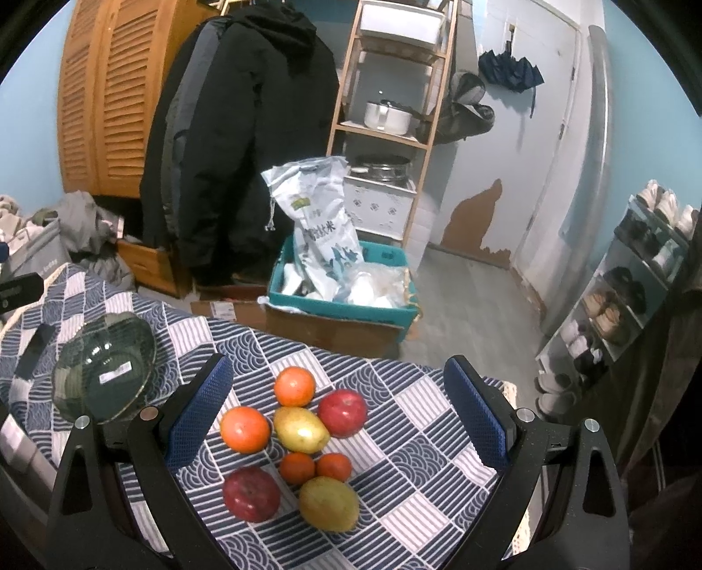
how much farther the point at (x=168, y=227) is than the point at (x=120, y=318): 27.2cm
Euclidean distance the point at (x=120, y=318) to the point at (x=504, y=204): 189.0cm
the point at (x=425, y=404) z-depth: 40.1cm
which farther the point at (x=213, y=87) or the point at (x=504, y=204): the point at (x=504, y=204)
distance from the point at (x=508, y=198) to the point at (x=477, y=138): 44.0cm
the point at (x=508, y=198) depth estimate: 140.7cm
